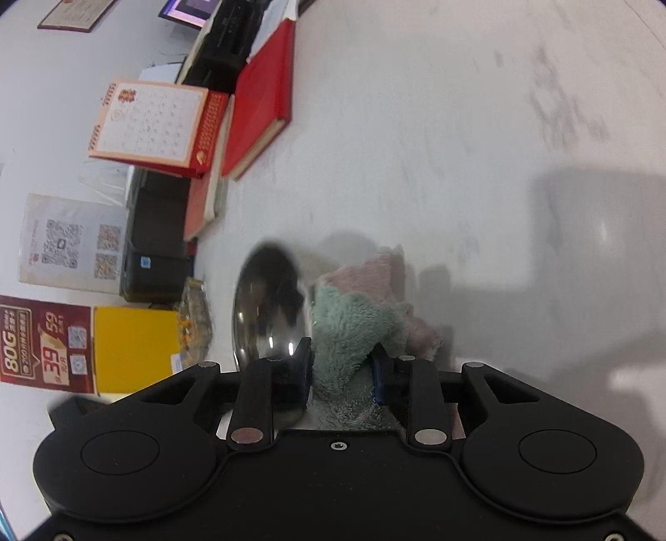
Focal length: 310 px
The point at (x=398, y=142) is how far from the fluffy green-and-pink cloth at (x=354, y=329)? Use millimeters.
=> 146 mm
Estimate the distance between the camera and the fluffy green-and-pink cloth at (x=354, y=329). Use millimeters.
=> 127 mm
The point at (x=412, y=402) is less than 50 mm from camera, true? (yes/no)
=> no
